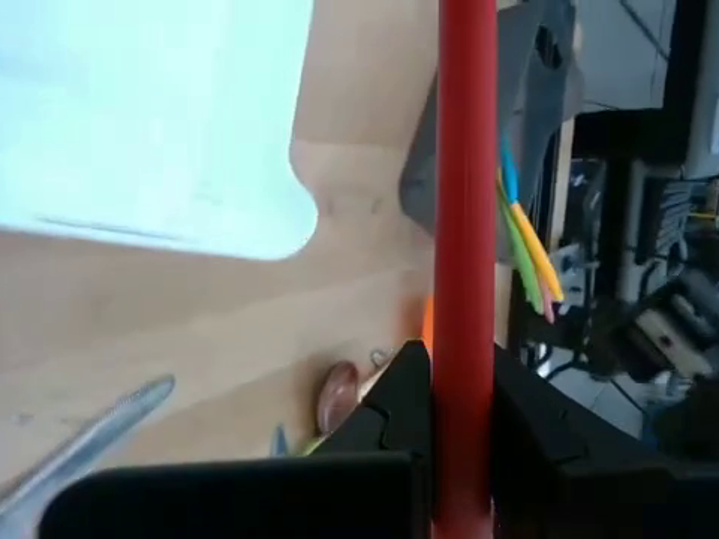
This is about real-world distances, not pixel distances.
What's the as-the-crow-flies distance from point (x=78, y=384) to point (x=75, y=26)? 0.145 metres
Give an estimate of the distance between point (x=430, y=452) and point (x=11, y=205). 0.194 metres
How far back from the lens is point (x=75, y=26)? 0.196 metres
